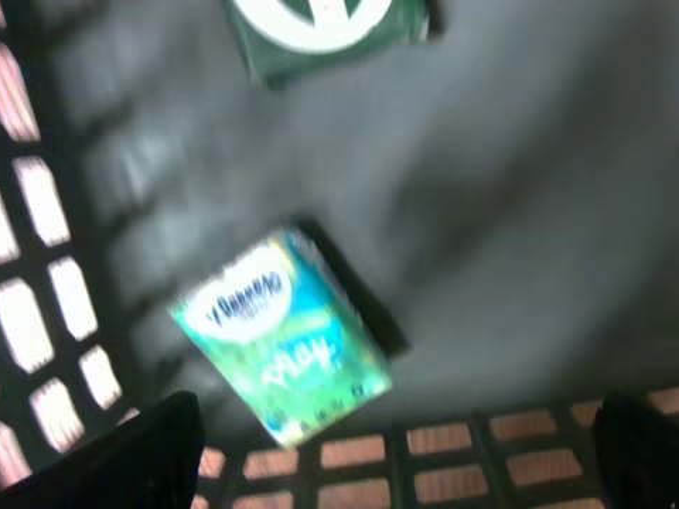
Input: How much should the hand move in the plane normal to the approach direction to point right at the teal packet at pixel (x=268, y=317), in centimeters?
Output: Left by 4.5 cm and down by 2.1 cm.
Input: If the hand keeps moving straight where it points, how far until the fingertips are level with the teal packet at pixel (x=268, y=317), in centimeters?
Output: About 6.8 cm.
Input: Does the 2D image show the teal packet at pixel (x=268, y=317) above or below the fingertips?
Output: Above.
